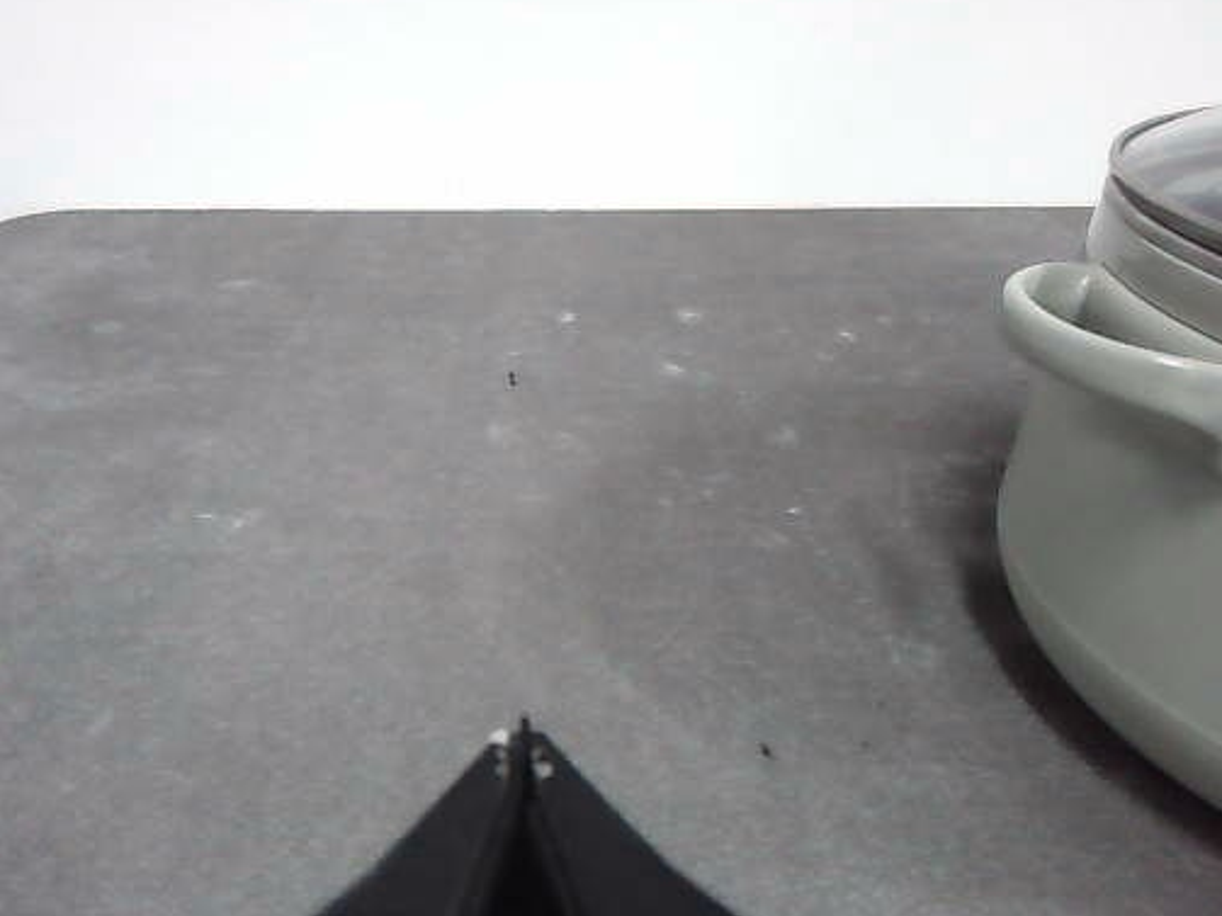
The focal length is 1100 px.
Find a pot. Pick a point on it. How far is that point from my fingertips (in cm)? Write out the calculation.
Where the fingertips would meet: at (520, 770), depth ≈ 13.3 cm
Pot: at (1143, 475), depth ≈ 25.9 cm
Ahead = object depth − fingertip depth = 25.9 − 13.3 = 12.6 cm
Right of the fingertips ≈ 14.5 cm
Down from the fingertips ≈ -4.4 cm
Straight-line distance = √(ahead² + right² + down²) = √(12.6² + 14.5² + (-4.4)²) = 19.7 cm
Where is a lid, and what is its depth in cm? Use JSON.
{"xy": [1201, 168], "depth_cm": 31.5}
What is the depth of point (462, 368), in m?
0.533
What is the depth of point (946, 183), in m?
0.762
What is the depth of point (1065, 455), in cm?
29.1
